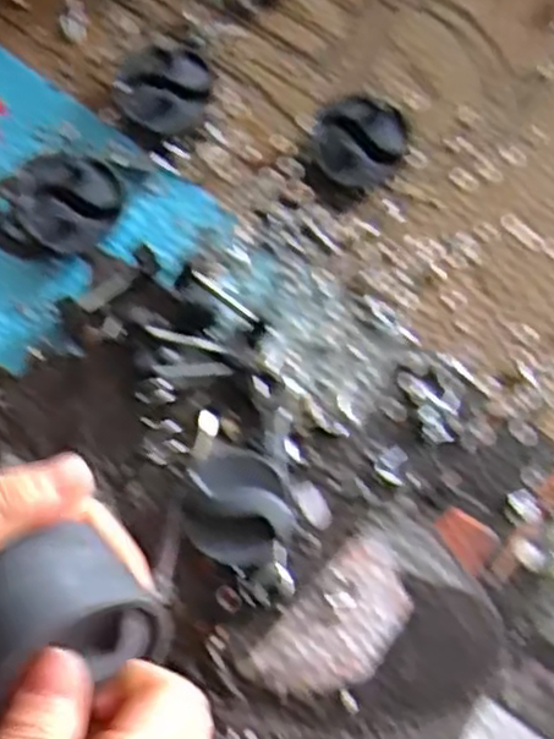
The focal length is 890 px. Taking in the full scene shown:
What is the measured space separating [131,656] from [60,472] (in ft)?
0.212

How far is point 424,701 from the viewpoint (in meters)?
0.439

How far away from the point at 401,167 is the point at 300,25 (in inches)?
4.31

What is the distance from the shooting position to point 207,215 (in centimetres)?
51.6

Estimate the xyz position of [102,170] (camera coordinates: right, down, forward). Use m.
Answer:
(-0.097, -0.108, 0.508)

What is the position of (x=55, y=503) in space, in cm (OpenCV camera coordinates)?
(-7.1, 4.3, 28.2)

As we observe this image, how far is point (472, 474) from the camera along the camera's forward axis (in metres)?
0.478

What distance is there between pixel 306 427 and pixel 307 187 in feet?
0.473

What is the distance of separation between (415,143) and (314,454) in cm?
19.6

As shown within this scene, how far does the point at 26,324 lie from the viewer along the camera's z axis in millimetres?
491

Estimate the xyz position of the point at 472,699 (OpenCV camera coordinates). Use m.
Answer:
(0.099, 0.167, 0.439)

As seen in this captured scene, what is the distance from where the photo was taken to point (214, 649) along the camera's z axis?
0.441 meters

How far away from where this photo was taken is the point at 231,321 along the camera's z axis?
0.493 metres

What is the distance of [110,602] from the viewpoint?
269 millimetres

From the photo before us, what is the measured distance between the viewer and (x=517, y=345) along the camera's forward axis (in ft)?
1.659

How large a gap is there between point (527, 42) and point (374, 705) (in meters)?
0.397

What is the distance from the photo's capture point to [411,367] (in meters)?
0.495

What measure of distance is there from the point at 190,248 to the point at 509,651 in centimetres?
27.3
